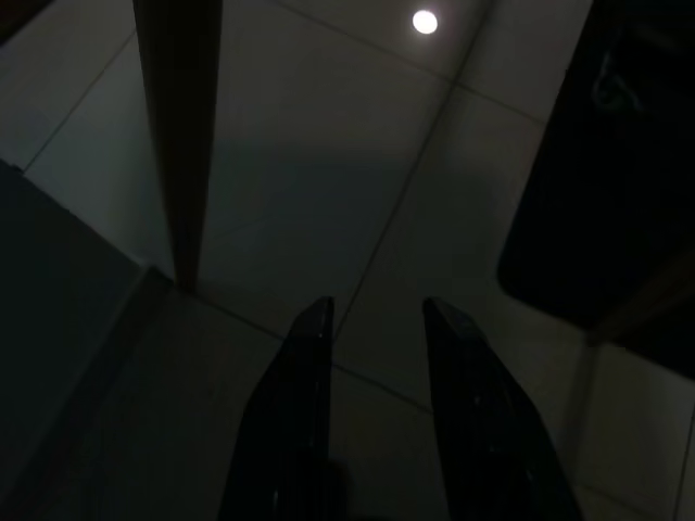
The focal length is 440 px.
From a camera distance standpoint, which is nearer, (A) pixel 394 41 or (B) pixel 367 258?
(B) pixel 367 258

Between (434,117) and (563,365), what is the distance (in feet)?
1.634

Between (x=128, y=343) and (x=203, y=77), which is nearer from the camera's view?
(x=203, y=77)

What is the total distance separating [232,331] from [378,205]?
32.5 cm

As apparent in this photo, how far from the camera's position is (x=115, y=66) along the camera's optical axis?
81.2 centimetres

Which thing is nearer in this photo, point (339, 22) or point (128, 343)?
point (128, 343)

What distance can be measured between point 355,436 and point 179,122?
1.680 ft

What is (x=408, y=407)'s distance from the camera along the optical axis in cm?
66.3

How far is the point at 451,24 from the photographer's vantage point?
882 mm

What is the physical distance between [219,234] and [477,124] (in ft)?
1.715

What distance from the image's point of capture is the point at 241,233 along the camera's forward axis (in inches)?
28.33

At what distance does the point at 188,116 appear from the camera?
0.309 meters

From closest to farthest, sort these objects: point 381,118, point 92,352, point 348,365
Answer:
point 92,352 < point 348,365 < point 381,118

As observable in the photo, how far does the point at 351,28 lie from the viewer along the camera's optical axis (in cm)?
86.3

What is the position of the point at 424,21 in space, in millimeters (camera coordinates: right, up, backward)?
(156, 500, -879)

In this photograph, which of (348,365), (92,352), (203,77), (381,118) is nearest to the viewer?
(203,77)

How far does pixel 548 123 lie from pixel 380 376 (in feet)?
1.922

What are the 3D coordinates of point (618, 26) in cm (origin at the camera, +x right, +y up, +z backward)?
(57.6, 50.5, -90.5)

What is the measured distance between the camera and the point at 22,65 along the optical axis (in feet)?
2.647

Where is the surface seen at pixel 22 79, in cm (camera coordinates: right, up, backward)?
(-61.4, 34.6, -79.8)

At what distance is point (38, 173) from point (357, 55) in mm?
626

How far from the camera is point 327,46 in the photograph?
33.41 inches

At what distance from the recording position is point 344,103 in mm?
816
